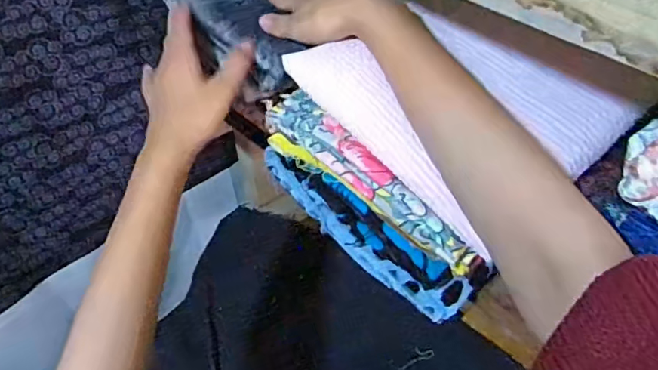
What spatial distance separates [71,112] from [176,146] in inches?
10.63

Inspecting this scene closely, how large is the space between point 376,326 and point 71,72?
0.441 metres

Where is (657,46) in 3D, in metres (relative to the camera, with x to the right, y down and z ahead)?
(0.150, -0.063, 0.244)

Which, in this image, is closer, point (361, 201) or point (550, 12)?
point (550, 12)

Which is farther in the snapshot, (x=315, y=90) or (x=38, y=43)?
(x=38, y=43)

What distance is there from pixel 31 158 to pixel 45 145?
2.1 centimetres

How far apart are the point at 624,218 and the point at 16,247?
62.7 centimetres

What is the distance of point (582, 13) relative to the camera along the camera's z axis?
0.259 meters

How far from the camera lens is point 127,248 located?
1.143 ft

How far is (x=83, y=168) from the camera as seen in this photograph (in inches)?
25.00

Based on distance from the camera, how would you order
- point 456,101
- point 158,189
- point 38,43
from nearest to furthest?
point 456,101
point 158,189
point 38,43

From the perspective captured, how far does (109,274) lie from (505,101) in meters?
0.299

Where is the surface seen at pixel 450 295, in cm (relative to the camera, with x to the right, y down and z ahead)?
(8.8, 8.0, 38.4)

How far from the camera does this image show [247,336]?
0.602m

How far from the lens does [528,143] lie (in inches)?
12.62

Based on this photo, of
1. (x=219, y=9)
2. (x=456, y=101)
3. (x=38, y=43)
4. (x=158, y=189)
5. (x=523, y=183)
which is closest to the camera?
(x=523, y=183)

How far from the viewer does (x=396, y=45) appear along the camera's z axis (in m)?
0.358

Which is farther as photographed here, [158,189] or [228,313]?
[228,313]

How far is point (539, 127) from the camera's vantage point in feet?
1.224

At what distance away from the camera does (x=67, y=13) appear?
53.5 centimetres

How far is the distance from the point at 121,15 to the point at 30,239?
29.0cm

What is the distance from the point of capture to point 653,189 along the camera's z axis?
0.295 m

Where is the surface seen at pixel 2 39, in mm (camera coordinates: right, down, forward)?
(-315, -140, 501)
